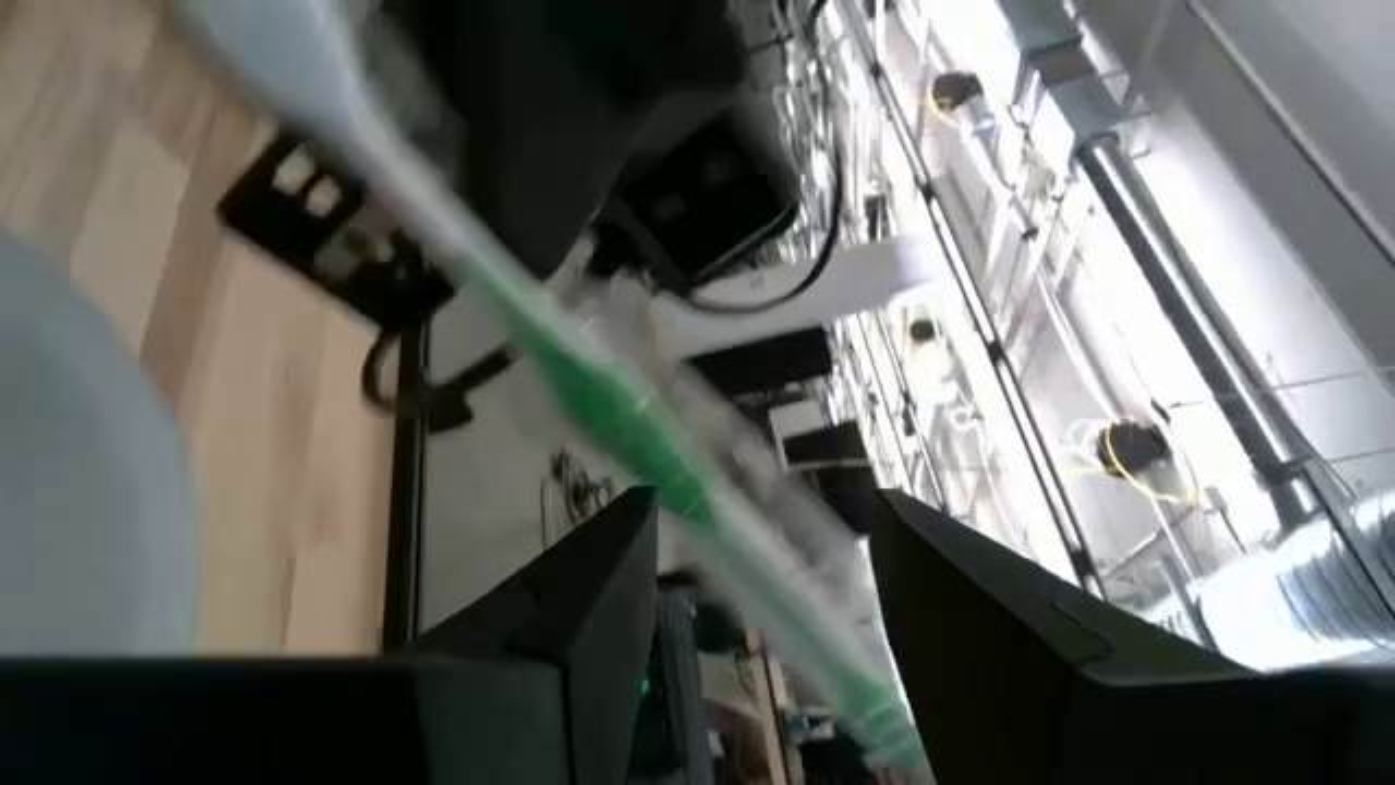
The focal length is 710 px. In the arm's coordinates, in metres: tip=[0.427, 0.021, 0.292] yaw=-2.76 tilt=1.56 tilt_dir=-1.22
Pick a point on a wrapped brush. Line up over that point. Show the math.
Wrapped brush: pixel (657, 472)
Where the gripper would land: (201, 653)
Error right in the picture ≈ -0.008 m, after correcting for the viewing angle (in raw pixels, the point is right of the landing spot)
Error up in the picture ≈ 0.007 m
Picture right, in the arm's axes = (cos(yaw), sin(yaw)) = (cos(-2.76), sin(-2.76)) = (-0.928, -0.372)
Picture up, in the arm's axes = (-sin(yaw), cos(yaw)) = (0.372, -0.928)
Move = error right * picture right + error up * picture up = -0.008 * (-0.928, -0.372) + 0.007 * (0.372, -0.928) = (0.010, -0.004) m
Target = tip + move = (0.427, 0.021) + (0.010, -0.004) = (0.437, 0.017) m
Distance to move = sqrt(0.010^2 + (-0.004)^2) = 0.011 m
Lined up already (within 0.02 m)? 0.011 < 0.02, so yes
